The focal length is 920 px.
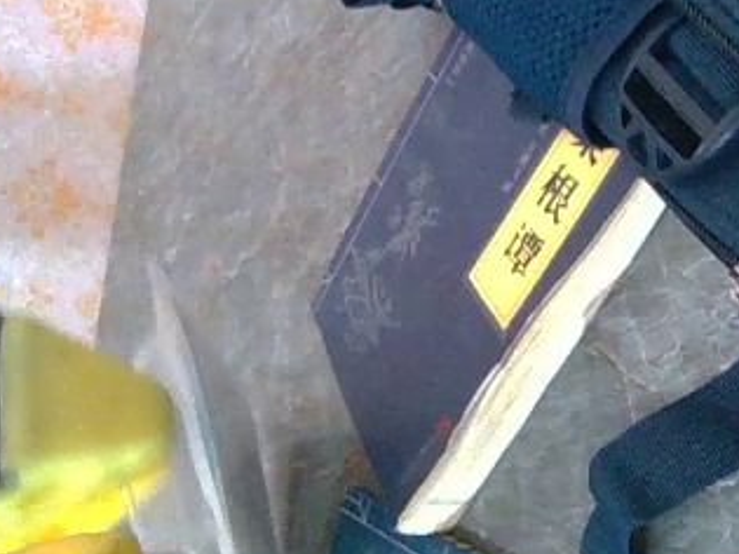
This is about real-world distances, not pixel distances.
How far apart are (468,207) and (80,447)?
6.82 inches

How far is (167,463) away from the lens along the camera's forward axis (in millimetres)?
204

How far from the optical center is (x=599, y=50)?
0.677ft

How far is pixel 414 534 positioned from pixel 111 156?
0.489m

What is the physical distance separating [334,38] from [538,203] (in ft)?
0.633

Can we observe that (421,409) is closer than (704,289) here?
No

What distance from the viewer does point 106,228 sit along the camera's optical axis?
727 mm

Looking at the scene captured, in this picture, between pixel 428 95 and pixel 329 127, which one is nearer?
pixel 428 95

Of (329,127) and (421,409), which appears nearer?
(421,409)

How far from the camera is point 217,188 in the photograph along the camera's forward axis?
0.533 m

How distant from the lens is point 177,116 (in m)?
0.599

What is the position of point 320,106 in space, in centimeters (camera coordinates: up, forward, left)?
(8.2, 44.8, 2.3)

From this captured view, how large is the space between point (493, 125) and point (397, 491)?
132 millimetres

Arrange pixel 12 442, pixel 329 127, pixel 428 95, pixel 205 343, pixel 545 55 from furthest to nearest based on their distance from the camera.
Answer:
pixel 205 343, pixel 329 127, pixel 428 95, pixel 545 55, pixel 12 442

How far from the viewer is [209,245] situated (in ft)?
1.728

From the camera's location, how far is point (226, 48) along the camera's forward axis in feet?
1.811

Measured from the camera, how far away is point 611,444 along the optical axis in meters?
0.244

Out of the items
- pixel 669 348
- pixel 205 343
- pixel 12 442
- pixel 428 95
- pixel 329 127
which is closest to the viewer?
pixel 12 442

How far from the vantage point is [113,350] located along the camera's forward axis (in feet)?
2.059

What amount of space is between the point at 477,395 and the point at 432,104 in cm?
12.0

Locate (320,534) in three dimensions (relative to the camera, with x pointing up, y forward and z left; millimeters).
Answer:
(-105, 387, 19)

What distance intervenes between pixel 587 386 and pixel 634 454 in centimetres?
4.4

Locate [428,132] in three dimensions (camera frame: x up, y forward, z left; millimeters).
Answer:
(56, 353, -23)
